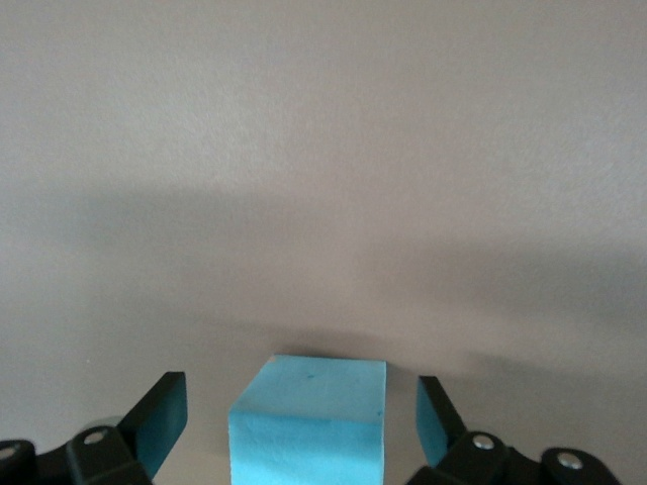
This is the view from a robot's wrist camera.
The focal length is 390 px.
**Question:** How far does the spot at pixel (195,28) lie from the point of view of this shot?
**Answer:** 19.5 cm

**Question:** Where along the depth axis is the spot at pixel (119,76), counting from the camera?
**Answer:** 20.5 cm

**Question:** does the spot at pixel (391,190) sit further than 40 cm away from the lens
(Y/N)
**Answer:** N

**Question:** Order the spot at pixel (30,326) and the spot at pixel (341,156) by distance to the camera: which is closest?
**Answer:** the spot at pixel (341,156)

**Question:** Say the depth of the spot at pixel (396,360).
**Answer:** 20.2 cm

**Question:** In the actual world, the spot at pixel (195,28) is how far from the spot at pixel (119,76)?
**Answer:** 4.9 cm

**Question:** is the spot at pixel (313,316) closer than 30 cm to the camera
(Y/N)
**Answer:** Y

